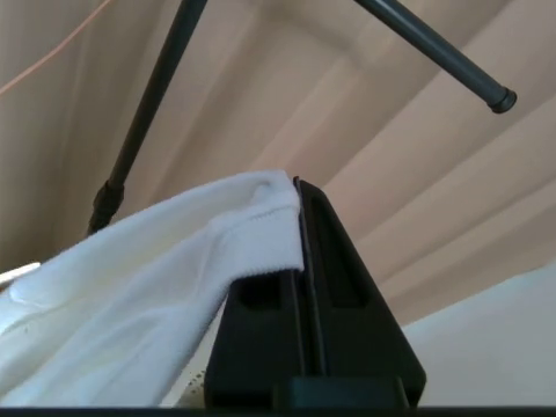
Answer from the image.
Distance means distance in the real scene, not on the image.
1. Between pixel column 371, row 160 and pixel column 166, row 156, what's the distance?
approx. 39.5 cm
2. At what distance from the camera does pixel column 175, row 118 appear?
approx. 66.9 cm
3. When you look at this picture and think about how far things are from the camera, which would you say is nearer, pixel column 403, row 279 or pixel column 371, row 160?
pixel column 371, row 160
